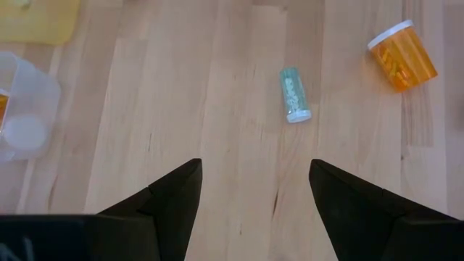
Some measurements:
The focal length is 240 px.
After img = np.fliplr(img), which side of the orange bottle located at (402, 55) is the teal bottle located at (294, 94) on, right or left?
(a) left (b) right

(b)

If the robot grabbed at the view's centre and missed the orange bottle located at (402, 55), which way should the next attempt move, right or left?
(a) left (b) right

(b)

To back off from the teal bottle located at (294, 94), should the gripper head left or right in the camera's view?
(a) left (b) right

(a)

